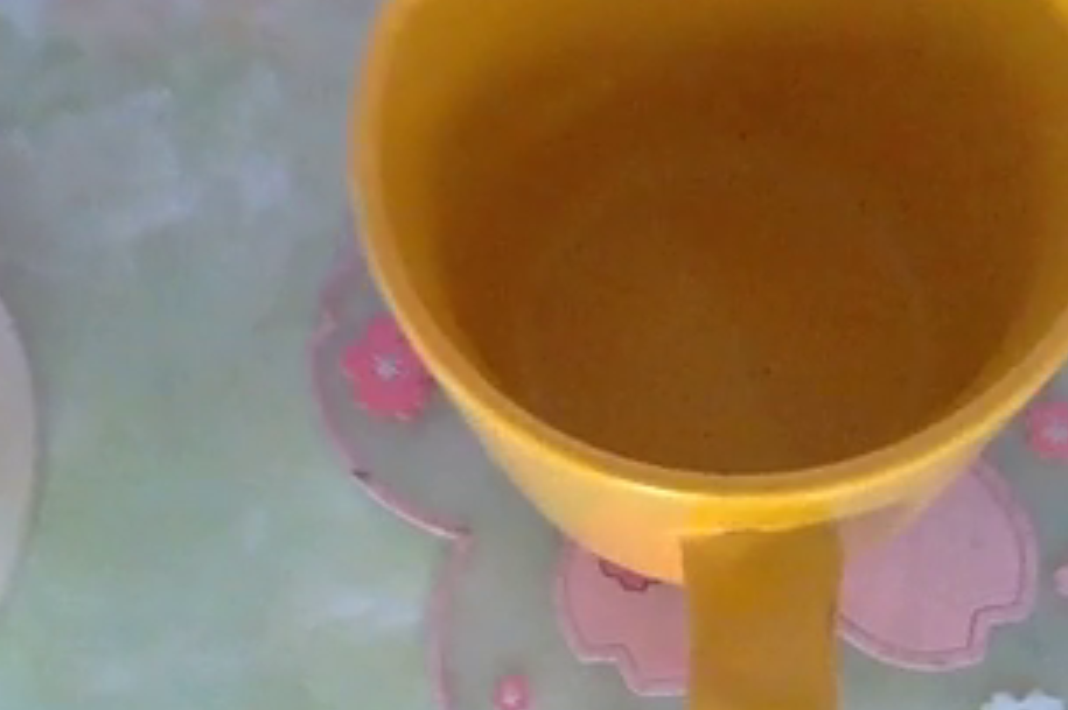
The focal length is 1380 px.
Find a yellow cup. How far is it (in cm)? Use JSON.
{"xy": [758, 166], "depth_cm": 23.6}
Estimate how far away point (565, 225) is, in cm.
23.9
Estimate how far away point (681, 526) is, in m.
0.143
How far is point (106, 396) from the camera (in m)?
0.257
